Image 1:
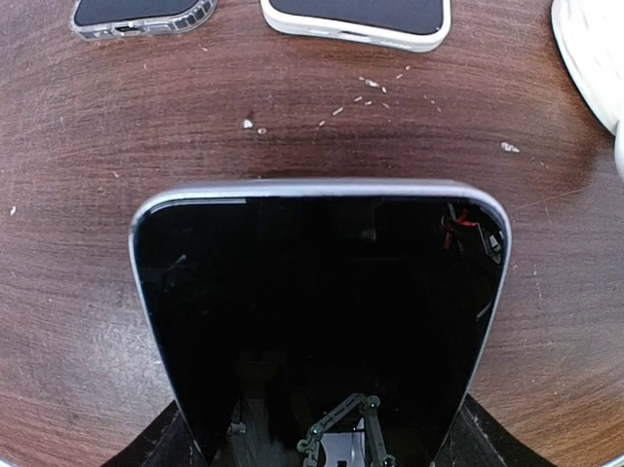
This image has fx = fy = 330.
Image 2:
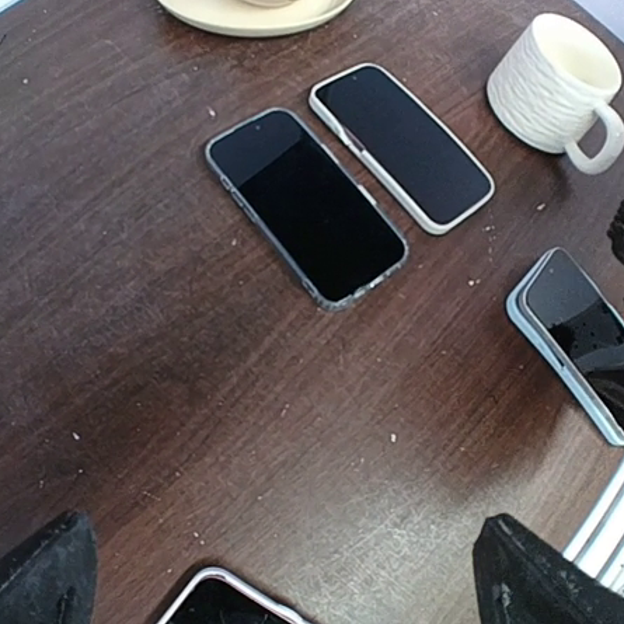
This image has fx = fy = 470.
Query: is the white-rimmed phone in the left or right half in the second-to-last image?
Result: right
